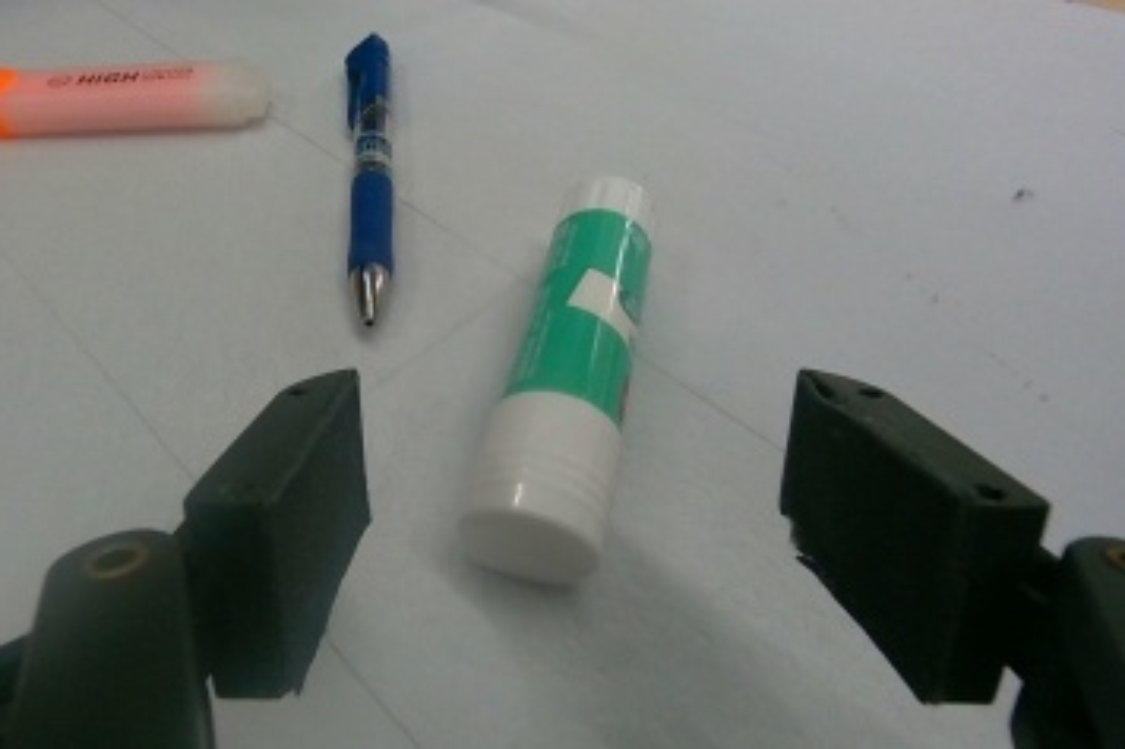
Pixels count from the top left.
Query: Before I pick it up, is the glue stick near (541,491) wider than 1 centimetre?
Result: yes
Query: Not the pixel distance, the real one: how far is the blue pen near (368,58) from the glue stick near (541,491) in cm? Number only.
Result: 18.8
